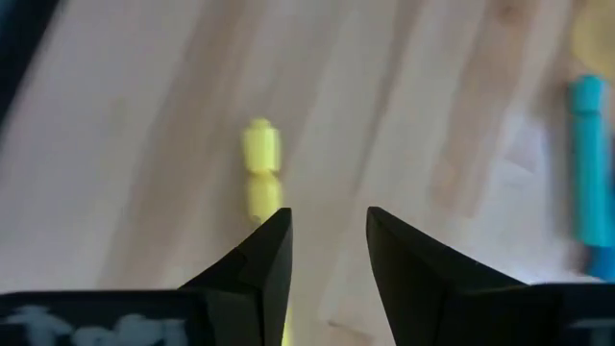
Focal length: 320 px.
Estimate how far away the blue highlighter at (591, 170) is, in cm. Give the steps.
True size ≈ 14.7 cm
Endpoints: (587, 75), (596, 276)
Size in the image = √((596 − 587)² + (276 − 75)²) = 201 px
Depth = focal length × true size / size in the image = 320 × 14.7 / 201 = 23.4 cm
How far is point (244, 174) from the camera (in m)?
0.180
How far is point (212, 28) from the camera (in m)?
0.176
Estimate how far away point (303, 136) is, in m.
0.187
